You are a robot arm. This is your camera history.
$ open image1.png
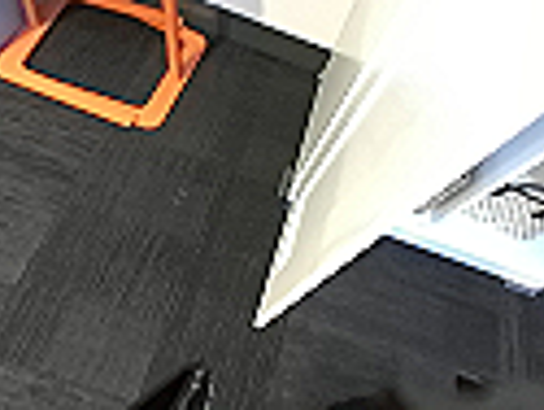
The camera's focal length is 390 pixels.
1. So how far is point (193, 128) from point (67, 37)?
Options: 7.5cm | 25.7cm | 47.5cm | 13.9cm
47.5cm
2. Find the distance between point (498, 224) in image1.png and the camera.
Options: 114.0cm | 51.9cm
114.0cm
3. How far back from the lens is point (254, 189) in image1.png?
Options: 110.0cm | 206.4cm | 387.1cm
110.0cm
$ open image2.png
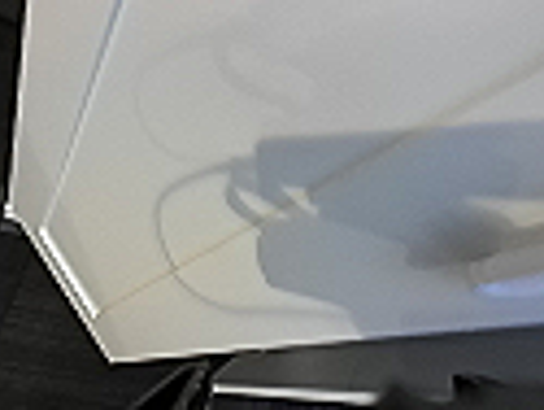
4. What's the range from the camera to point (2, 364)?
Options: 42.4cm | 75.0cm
75.0cm
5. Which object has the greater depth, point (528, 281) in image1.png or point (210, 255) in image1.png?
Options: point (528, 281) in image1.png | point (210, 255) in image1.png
point (528, 281) in image1.png
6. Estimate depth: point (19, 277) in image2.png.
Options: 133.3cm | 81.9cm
81.9cm
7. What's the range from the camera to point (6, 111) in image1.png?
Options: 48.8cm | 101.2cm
101.2cm
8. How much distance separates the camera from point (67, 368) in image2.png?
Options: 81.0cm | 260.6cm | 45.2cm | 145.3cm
81.0cm
